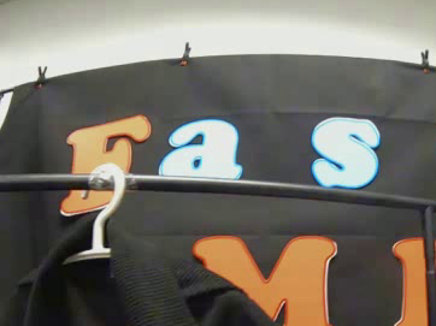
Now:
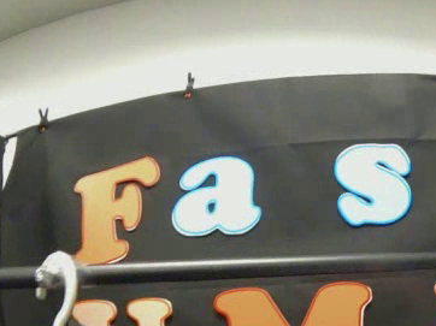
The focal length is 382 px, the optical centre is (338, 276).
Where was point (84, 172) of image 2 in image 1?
[78, 126]
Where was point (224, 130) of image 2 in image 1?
[214, 96]
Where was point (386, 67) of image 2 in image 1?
[368, 53]
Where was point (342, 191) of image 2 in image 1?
[317, 157]
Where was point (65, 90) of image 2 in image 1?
[66, 51]
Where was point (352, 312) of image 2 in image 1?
[318, 264]
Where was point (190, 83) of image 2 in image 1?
[187, 52]
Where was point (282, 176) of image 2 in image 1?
[264, 140]
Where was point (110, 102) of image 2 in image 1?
[108, 64]
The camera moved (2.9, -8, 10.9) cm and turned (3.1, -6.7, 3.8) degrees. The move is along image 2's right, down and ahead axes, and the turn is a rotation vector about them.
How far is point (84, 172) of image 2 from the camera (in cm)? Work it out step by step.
In image 1: (78, 126)
Lens distortion: too large to triangulate
Estimated depth ≈ 100.0 cm
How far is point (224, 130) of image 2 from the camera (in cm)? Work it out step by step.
In image 1: (214, 96)
Lens distortion: too large to triangulate
Estimated depth ≈ 104.1 cm
